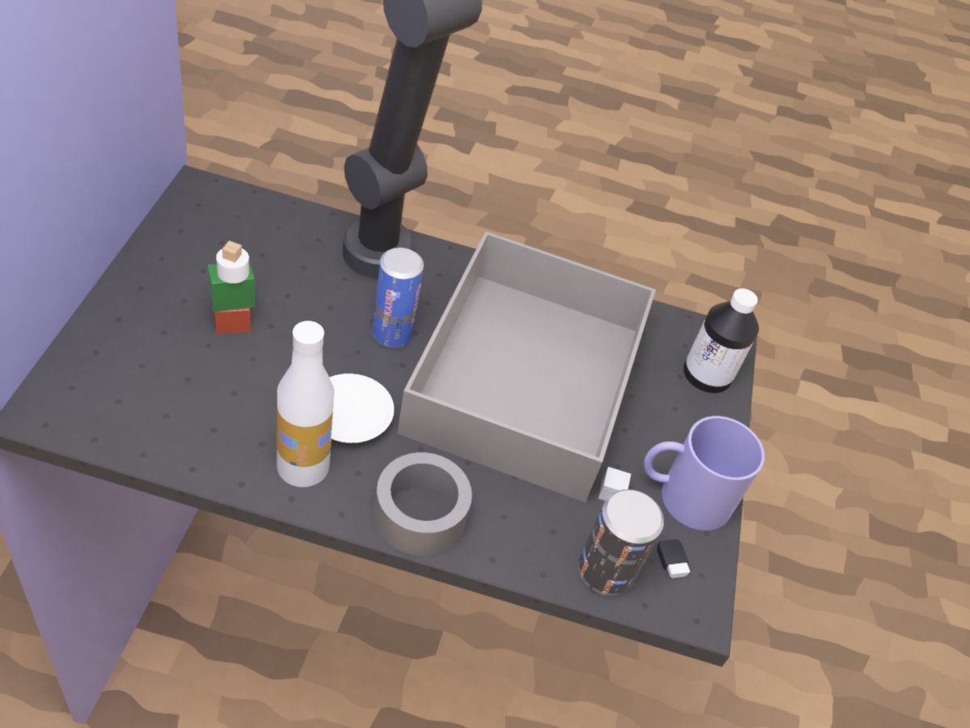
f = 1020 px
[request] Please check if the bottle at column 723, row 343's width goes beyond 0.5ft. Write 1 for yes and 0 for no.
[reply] 0
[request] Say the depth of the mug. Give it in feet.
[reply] Approx. 3.8ft.
